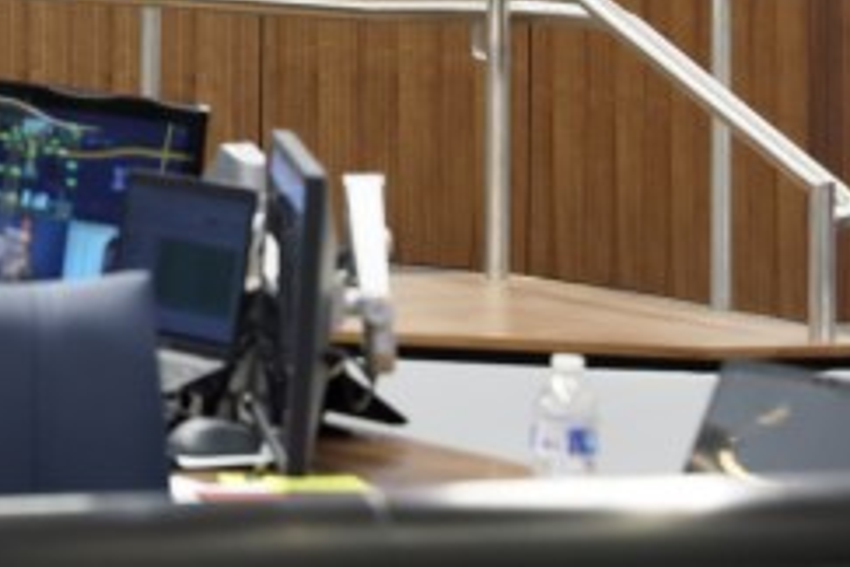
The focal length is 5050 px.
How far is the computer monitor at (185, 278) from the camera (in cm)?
563.2
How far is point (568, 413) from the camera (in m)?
5.495
